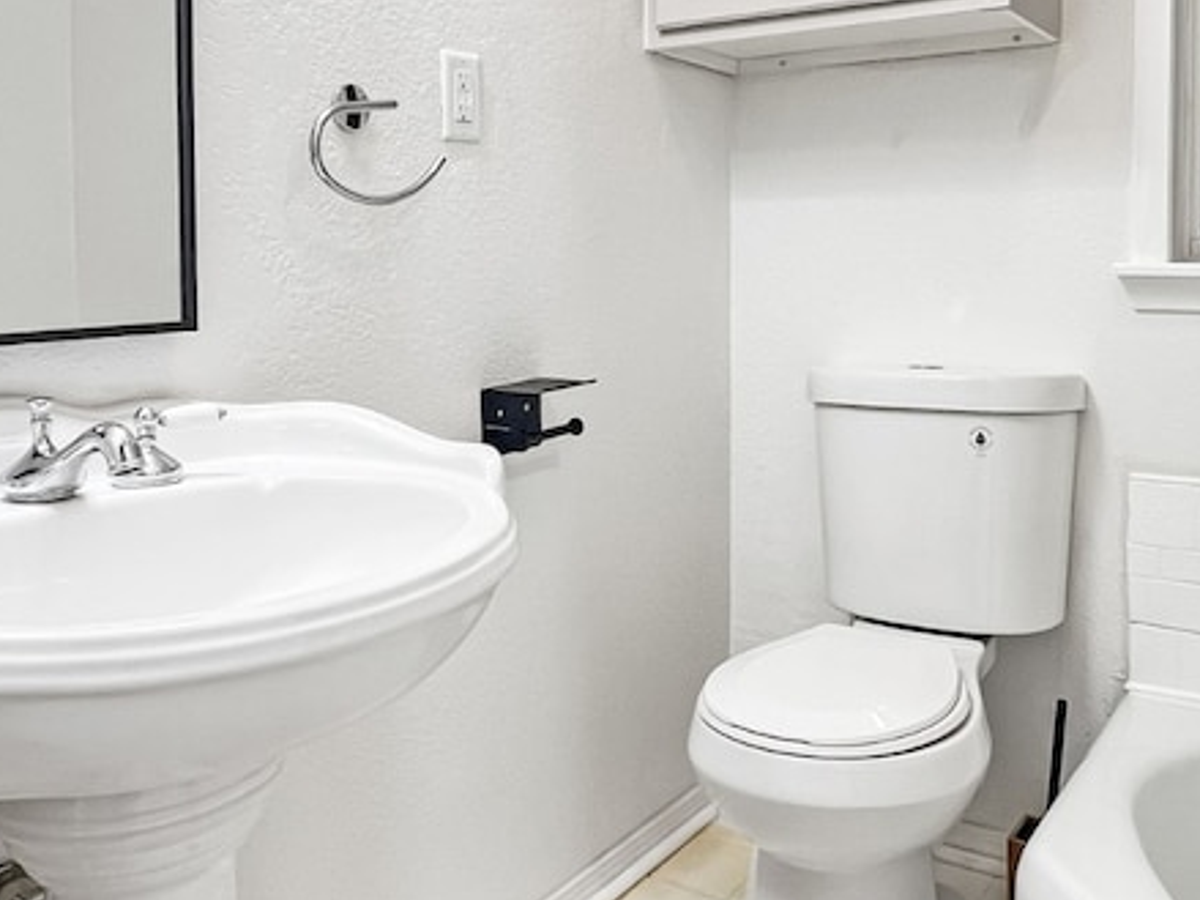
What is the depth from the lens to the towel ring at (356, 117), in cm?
144.8
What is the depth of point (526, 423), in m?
1.679
